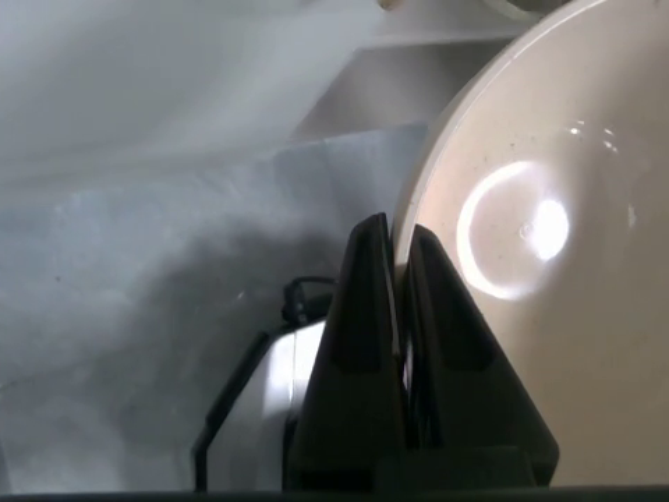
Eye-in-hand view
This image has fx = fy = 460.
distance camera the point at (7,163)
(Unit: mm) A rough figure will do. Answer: 344 mm
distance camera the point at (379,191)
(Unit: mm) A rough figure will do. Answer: 830 mm
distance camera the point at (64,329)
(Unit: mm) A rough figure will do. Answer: 667 mm
